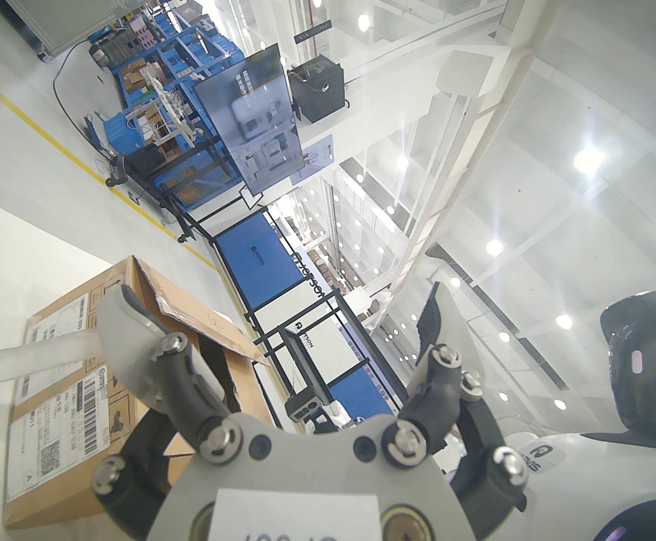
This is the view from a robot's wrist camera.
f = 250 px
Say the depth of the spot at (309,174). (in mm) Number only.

4238

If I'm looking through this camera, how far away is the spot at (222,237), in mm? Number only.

4238

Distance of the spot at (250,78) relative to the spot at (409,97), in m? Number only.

3.444

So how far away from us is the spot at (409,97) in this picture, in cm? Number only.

424.6

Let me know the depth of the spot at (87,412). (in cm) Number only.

20.5

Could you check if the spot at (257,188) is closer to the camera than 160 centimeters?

nope

